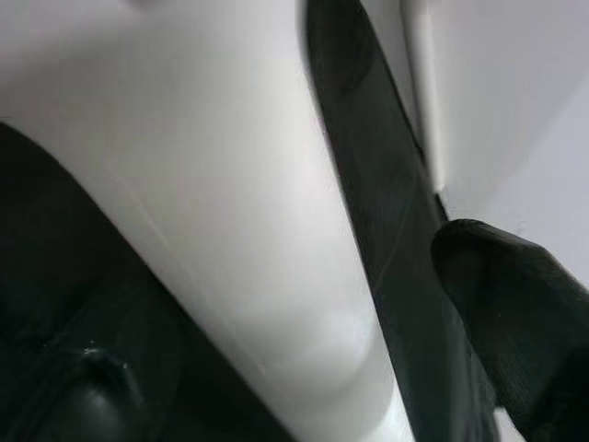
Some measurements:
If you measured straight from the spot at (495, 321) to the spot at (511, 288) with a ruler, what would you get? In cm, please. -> 0.7
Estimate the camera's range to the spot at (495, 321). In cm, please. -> 7.1
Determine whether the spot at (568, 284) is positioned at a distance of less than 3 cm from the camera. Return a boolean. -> False
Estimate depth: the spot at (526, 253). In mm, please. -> 78
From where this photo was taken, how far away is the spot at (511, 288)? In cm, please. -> 7.0
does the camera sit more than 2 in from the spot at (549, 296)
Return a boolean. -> True
